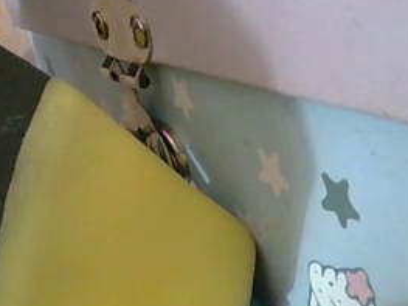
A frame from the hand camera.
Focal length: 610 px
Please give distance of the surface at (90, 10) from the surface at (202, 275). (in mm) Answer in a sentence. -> Measured point to point, the surface at (90, 10) and the surface at (202, 275) are 53 mm apart.
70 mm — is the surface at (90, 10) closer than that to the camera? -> no
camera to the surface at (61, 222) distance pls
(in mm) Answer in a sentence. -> The range from the camera to the surface at (61, 222) is 74 mm.
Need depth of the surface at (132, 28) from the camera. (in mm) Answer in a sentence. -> The surface at (132, 28) is at a depth of 98 mm.
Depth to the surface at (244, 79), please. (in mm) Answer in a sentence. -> Seen from the camera, the surface at (244, 79) lies at a depth of 76 mm.
